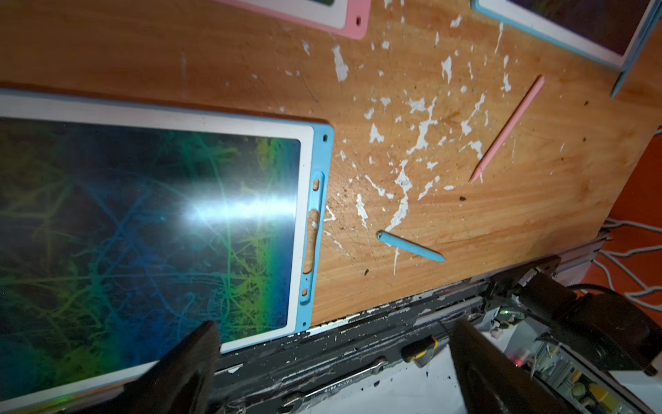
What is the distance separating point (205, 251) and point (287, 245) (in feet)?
0.194

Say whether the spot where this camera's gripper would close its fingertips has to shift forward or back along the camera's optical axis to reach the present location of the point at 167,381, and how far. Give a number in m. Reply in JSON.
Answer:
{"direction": "back", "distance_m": 0.026}

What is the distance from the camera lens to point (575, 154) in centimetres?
32.5

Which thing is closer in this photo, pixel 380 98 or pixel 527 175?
pixel 380 98

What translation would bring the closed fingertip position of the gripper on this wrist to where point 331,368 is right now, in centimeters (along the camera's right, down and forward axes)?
(-0.3, 14.1, 18.8)

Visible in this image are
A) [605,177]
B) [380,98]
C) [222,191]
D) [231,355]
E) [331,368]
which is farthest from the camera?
[605,177]

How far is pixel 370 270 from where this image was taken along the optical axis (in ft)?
0.807

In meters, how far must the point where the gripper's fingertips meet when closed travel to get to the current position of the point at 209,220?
0.111

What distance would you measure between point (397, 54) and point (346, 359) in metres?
0.310

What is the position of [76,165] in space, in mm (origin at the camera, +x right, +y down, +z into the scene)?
(-133, -17, 120)

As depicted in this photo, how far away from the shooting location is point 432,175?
0.748 ft

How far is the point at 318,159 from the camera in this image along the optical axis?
0.562ft

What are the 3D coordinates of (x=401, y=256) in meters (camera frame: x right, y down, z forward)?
(0.075, 0.058, 0.257)

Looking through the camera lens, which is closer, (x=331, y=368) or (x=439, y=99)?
(x=439, y=99)

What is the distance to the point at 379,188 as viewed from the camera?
20.8 centimetres

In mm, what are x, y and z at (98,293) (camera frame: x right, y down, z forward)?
(-149, 55, 147)

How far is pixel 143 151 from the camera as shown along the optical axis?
0.129 metres

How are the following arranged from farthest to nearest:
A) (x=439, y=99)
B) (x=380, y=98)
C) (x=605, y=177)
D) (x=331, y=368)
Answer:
(x=605, y=177), (x=331, y=368), (x=439, y=99), (x=380, y=98)

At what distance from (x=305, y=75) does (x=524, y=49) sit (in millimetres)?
211

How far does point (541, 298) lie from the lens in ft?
1.221

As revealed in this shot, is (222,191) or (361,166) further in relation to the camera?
(361,166)

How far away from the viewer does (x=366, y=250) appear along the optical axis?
0.761 feet

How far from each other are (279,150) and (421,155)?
0.426ft

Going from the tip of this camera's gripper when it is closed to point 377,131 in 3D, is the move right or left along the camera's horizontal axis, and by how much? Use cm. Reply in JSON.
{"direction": "right", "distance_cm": 3.5}

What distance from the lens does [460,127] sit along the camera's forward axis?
0.715ft

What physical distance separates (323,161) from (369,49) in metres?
0.077

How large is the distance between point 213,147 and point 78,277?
10.8 cm
